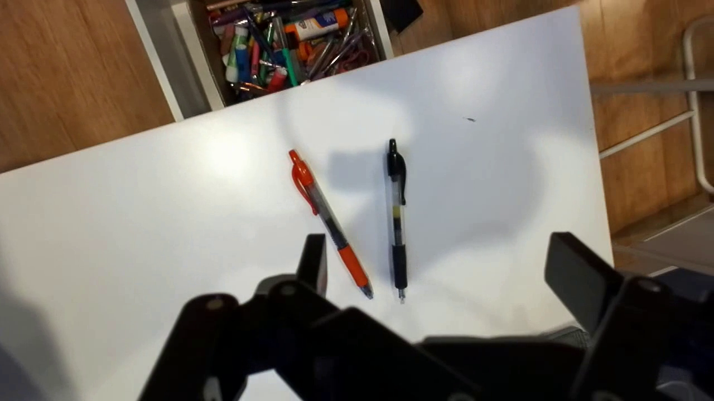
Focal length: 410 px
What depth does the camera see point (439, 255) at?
I'd say 35.5 centimeters.
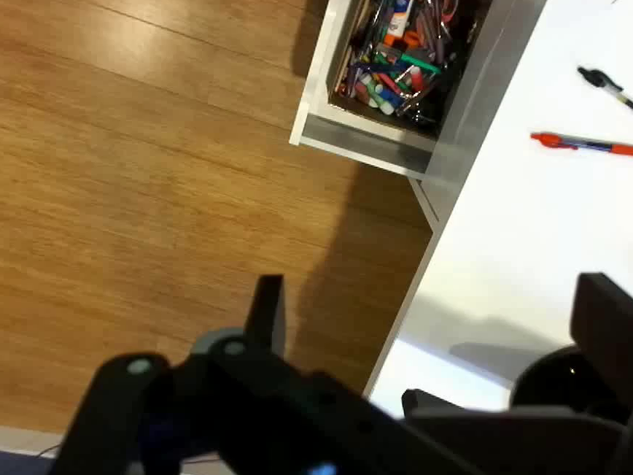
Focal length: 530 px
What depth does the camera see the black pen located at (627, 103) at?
I'd say 55.9 centimeters.
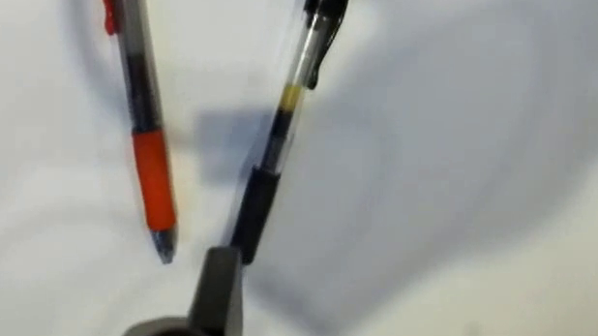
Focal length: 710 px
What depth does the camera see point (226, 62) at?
I'd say 25.4 centimeters.
